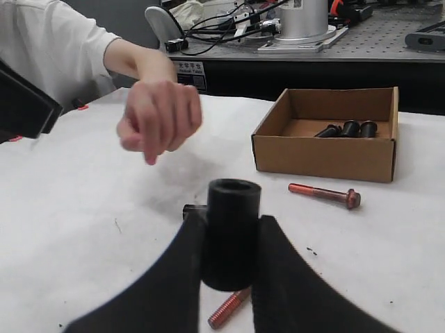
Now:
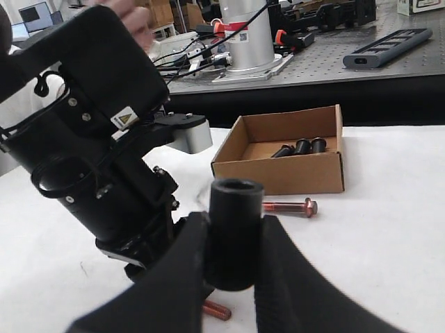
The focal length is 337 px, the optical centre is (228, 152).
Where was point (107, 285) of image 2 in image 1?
[139, 245]
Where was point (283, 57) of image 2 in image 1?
[337, 29]
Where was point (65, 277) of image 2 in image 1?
[99, 231]
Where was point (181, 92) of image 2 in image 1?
[224, 58]
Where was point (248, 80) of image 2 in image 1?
[297, 51]
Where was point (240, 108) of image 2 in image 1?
[286, 80]
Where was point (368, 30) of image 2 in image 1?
[433, 8]
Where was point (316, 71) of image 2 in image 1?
[373, 48]
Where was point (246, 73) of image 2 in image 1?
[295, 44]
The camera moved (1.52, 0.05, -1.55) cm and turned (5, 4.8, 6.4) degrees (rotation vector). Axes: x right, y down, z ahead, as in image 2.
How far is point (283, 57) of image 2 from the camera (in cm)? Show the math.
Match in image 1: (337, 29)
Lens distortion: small
Without the rotation = (337, 29) rotated by (-5, -4.8, -6.4) degrees = (292, 54)
Disparity in x = 292 - 283 = 9 px, too small to triangulate
Depth by eye: about 71.3 cm
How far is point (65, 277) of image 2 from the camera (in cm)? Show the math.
Match in image 1: (99, 231)
Lens distortion: small
Without the rotation = (99, 231) rotated by (-5, -4.8, -6.4) degrees = (74, 283)
Disparity in x = 74 - 65 = 9 px, too small to triangulate
Depth by eye: about 34.4 cm
